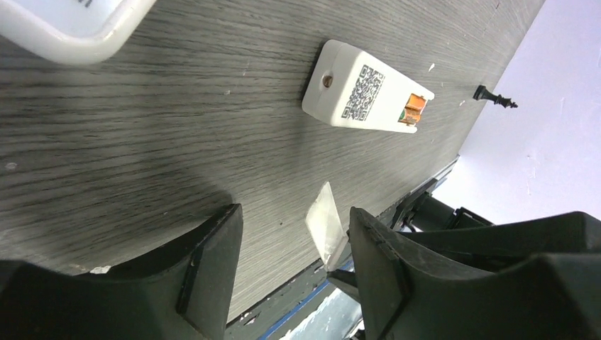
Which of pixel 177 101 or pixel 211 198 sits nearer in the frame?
pixel 177 101

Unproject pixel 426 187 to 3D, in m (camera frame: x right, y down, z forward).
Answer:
(0.237, 0.033, 0.574)

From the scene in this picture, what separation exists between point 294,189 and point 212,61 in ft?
0.344

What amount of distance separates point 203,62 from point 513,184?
32.00 inches

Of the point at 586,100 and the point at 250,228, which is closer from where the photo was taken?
the point at 250,228

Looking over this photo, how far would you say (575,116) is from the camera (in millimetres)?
616

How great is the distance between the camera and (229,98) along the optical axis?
0.372 feet

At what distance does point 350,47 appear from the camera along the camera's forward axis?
131 millimetres

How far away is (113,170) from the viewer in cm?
9.3

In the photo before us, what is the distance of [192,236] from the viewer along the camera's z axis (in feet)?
0.321

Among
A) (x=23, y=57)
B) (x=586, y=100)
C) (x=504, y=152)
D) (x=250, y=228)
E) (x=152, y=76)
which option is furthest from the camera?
(x=504, y=152)

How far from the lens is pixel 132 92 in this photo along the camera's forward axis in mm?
85

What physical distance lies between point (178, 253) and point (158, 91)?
4.8cm

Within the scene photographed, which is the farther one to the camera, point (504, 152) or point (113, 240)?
point (504, 152)

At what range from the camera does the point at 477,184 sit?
0.759m

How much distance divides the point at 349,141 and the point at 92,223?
0.161 meters

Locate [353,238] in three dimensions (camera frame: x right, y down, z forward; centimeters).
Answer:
(2.3, 2.9, 13.0)

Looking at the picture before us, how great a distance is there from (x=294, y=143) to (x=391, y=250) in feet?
0.297

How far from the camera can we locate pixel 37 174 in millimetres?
78

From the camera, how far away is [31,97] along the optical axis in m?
0.069

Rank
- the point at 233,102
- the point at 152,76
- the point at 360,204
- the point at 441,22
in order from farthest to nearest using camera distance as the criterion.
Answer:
1. the point at 360,204
2. the point at 441,22
3. the point at 233,102
4. the point at 152,76

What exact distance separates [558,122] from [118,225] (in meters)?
0.810

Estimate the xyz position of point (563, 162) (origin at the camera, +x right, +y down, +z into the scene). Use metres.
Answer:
(0.559, -0.015, 0.644)
